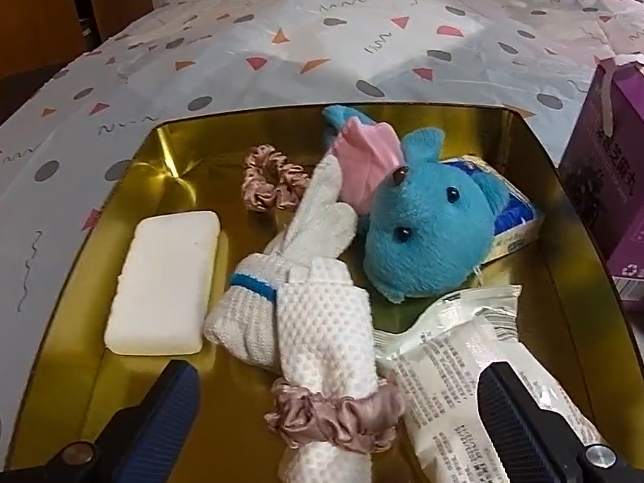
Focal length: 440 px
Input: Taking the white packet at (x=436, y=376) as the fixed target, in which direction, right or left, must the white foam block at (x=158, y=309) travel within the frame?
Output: Right.
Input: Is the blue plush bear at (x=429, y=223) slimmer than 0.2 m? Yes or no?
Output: Yes.
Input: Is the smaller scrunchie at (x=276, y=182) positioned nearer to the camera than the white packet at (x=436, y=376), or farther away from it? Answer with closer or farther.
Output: Farther.
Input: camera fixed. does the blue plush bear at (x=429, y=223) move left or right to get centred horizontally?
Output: Left.
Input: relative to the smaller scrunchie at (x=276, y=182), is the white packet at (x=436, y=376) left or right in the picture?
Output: Right.
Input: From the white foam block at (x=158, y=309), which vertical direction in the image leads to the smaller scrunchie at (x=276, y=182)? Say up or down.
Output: Up.
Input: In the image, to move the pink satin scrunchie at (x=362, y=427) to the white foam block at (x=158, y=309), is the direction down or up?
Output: Up.
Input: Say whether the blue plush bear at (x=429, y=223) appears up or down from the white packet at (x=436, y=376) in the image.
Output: Up.
